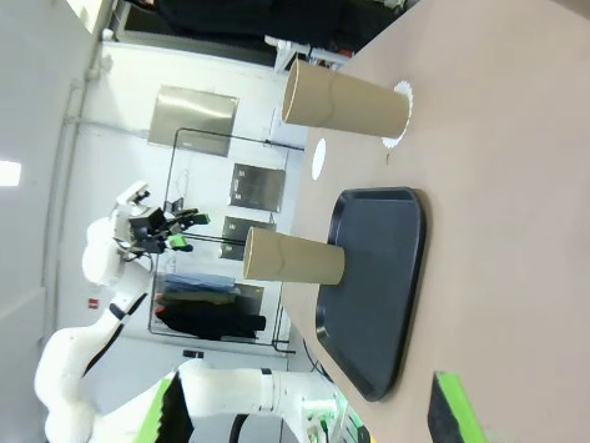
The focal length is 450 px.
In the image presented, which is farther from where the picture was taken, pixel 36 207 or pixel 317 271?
pixel 36 207

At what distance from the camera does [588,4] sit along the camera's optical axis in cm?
19.3

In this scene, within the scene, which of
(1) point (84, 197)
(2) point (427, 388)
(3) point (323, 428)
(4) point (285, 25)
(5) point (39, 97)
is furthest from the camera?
(1) point (84, 197)

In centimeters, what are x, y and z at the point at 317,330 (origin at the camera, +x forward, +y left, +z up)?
(76.8, -3.9, -18.7)

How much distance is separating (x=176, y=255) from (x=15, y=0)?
273.2cm

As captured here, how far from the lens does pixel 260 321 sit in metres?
4.25

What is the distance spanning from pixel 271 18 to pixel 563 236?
224.9 cm

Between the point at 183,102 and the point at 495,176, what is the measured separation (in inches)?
168.97

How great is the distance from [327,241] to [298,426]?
19.70 inches

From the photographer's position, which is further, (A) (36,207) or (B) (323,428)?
(A) (36,207)

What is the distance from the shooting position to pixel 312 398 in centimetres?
99.2

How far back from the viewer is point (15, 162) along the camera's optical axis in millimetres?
2972

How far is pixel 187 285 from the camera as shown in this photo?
4068mm

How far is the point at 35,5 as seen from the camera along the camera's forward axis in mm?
2610

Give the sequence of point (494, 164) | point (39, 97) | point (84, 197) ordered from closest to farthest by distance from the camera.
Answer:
point (494, 164), point (39, 97), point (84, 197)

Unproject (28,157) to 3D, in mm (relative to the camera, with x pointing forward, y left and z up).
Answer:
(3194, 2141, 548)

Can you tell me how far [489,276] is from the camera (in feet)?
1.18

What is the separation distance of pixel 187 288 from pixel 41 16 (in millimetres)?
2673

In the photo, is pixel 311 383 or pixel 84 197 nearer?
pixel 311 383

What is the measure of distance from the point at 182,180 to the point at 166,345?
1624 mm

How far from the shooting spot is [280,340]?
436.1 centimetres

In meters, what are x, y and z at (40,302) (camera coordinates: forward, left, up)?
(3.851, 2.462, -0.739)

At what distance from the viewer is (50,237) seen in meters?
3.92
